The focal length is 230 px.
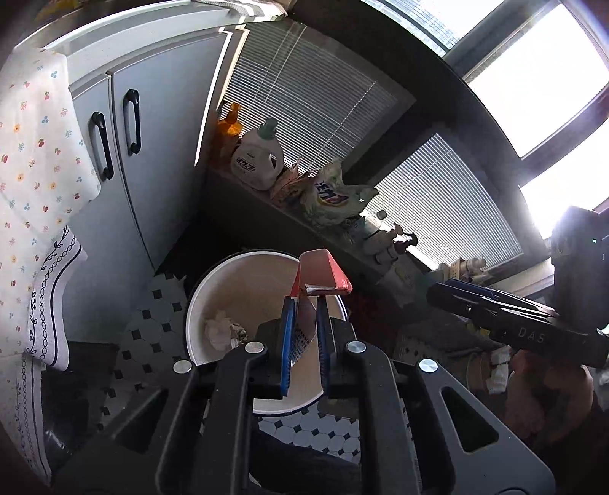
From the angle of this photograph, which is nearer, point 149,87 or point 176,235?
point 149,87

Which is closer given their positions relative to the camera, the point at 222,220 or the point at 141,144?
the point at 141,144

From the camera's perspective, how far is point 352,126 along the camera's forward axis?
0.61 meters

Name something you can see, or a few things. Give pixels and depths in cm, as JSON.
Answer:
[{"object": "bin", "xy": [198, 305], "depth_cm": 28.5}]

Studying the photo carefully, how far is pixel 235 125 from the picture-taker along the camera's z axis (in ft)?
2.03

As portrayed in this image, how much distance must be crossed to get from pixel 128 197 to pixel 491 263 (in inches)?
50.00

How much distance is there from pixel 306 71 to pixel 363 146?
279 millimetres

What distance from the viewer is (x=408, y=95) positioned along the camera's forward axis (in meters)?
0.47

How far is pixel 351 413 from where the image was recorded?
3.182 ft

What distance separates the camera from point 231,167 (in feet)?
2.38

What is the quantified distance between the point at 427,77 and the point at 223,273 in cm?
61.5

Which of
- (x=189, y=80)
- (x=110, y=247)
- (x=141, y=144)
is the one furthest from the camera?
(x=110, y=247)

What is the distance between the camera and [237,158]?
2.278 feet

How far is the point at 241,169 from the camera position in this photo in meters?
0.71

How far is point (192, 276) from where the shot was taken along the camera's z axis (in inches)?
35.91

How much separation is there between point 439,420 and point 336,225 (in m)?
0.82

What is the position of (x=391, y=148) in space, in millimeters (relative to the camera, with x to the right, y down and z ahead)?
(256, -279, 610)

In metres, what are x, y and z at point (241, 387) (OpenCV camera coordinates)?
(-0.018, 0.042, 0.058)
